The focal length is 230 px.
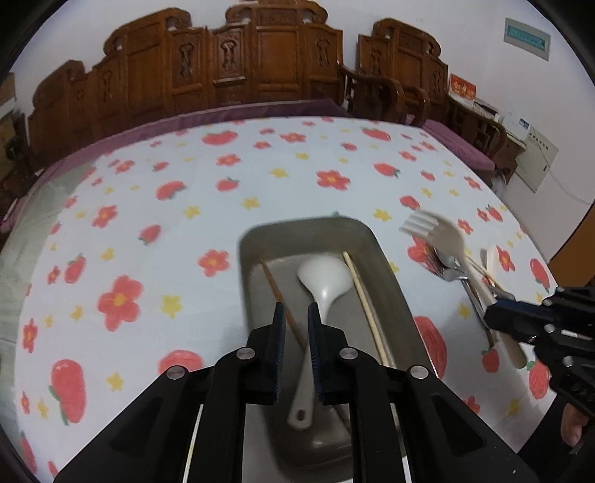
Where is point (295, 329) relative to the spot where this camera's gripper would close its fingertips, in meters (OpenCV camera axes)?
(-0.001, 0.034, 0.065)

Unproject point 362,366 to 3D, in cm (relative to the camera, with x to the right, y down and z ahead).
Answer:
(2.3, 4.0, 7.1)

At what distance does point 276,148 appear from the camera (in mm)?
406

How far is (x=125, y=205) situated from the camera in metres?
0.292

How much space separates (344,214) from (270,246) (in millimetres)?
126

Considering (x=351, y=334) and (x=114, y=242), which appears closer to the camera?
(x=351, y=334)

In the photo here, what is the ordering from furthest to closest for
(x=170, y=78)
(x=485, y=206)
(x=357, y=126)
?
(x=170, y=78) > (x=357, y=126) > (x=485, y=206)

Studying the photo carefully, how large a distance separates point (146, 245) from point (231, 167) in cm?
19.1

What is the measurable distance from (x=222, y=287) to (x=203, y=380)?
0.156 metres

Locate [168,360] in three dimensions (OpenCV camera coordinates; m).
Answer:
(-0.117, 0.098, 0.167)

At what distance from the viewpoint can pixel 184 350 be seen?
0.176 m

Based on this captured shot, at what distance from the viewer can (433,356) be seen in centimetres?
18.2

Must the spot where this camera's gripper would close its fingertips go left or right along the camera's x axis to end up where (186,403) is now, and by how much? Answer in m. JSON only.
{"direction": "left", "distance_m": 0.036}

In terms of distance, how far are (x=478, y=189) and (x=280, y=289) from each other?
1.701 feet

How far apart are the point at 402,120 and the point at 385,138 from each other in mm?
399

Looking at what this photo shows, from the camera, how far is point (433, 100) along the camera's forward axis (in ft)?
3.510

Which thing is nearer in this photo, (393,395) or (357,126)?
(393,395)

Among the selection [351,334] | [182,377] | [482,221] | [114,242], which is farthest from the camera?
[482,221]

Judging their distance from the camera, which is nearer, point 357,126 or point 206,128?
point 206,128

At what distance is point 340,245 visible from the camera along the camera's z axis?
0.784 ft

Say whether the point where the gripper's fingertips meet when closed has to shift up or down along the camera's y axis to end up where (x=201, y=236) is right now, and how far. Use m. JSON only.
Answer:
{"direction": "up", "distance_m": 0.055}

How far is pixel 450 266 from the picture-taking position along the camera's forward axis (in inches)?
9.74

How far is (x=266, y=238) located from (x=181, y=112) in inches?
44.40

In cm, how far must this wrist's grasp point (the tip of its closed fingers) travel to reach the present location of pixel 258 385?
6.5

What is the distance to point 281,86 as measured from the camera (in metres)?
0.938

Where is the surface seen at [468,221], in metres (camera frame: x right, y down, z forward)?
(0.302, -0.056, 0.320)

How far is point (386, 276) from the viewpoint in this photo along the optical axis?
186 mm
